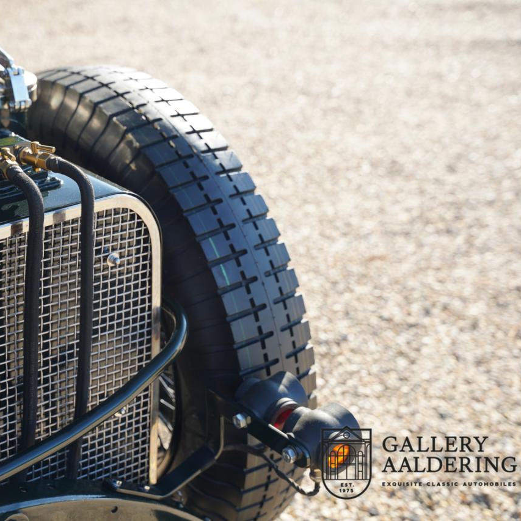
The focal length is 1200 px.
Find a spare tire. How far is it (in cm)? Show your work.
Position in the image: (193, 259)
Edges: (118, 69), (291, 498)
Apparent span = sqrt((291 - 118)^2 + (498 - 69)^2) = 463 px
True span ≈ 61.5 cm
Distance = focal length * true span / apparent span = 1200 * 61.5 / 463 = 159.4 cm
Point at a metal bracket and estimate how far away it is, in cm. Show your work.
Position in the image: (210, 448)
Edges: (121, 493), (261, 419)
Apparent span = sqrt((261 - 121)^2 + (493 - 419)^2) = 158 px
True span ≈ 20.5 cm
Distance = focal length * true span / apparent span = 1200 * 20.5 / 158 = 155.7 cm
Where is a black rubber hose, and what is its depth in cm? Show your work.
Position in the image: (84, 295)
Edges: (72, 163), (74, 478)
Apparent span = sqrt((74 - 72)^2 + (478 - 163)^2) = 315 px
True span ≈ 35.6 cm
Distance = focal length * true span / apparent span = 1200 * 35.6 / 315 = 135.6 cm
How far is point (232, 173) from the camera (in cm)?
161.0
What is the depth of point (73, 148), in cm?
169.8
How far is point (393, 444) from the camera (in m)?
2.13
